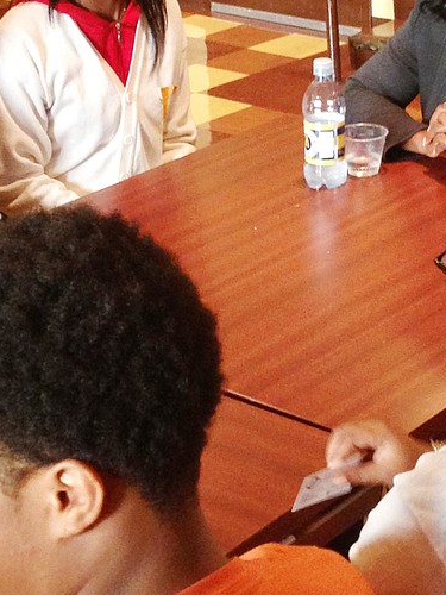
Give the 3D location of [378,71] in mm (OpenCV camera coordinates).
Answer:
(318, -460, 2549)

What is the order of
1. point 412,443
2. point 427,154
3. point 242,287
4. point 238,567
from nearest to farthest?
1. point 238,567
2. point 412,443
3. point 242,287
4. point 427,154

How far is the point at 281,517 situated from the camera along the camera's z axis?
1.37 meters

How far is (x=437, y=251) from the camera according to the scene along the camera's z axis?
1981mm

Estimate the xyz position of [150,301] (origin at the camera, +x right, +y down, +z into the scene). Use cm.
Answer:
(-5, 0, 94)

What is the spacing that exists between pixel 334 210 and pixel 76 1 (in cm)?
87

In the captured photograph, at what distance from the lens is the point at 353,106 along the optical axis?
8.13 ft

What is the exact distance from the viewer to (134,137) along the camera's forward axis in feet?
8.97

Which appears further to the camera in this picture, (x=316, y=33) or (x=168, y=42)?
(x=316, y=33)

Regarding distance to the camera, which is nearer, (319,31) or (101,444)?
(101,444)

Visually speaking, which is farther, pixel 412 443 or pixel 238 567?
pixel 412 443

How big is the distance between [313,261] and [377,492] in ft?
1.84

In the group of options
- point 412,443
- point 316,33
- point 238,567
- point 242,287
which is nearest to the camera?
point 238,567

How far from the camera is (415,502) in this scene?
119 centimetres

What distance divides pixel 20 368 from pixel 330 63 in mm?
1498

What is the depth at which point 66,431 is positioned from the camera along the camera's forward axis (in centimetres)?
91

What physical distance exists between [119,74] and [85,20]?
0.45ft

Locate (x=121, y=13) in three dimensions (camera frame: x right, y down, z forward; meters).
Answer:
(-0.22, -0.62, 2.74)

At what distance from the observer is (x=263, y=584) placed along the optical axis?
2.95 ft

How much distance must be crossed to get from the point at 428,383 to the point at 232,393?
0.25 metres

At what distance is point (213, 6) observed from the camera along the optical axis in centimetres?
642

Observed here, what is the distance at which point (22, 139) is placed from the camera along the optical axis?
8.44 feet

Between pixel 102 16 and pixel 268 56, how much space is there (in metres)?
2.98
